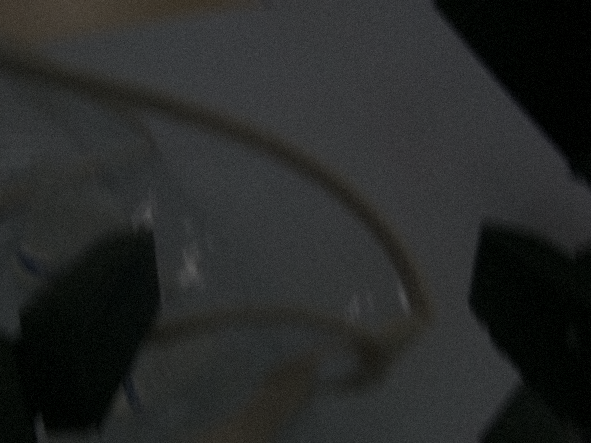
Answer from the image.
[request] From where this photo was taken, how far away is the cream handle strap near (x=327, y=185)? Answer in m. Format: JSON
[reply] {"estimate_m": 0.144}
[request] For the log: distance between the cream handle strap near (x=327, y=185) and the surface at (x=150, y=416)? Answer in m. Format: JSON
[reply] {"estimate_m": 0.217}
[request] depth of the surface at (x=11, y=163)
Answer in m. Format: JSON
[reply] {"estimate_m": 0.287}
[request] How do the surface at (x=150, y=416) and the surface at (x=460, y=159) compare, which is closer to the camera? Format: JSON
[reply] {"estimate": "surface at (x=150, y=416)"}
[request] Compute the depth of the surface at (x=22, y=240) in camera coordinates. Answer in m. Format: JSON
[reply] {"estimate_m": 0.272}
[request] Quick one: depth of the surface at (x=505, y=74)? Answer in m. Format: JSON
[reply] {"estimate_m": 0.757}
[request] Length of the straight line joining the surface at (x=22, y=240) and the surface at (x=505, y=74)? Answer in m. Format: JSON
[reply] {"estimate_m": 0.808}
